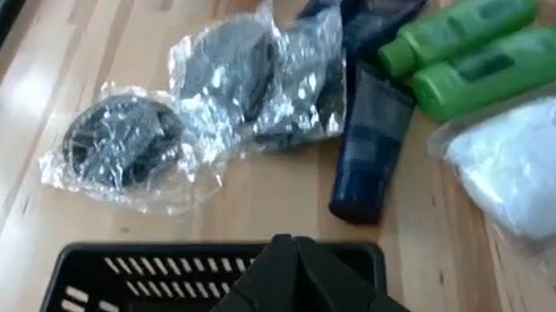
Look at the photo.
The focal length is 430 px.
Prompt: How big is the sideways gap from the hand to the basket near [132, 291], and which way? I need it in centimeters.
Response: left by 7.8 centimeters

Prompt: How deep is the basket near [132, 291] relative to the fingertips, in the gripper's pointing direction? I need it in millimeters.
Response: 107 millimeters

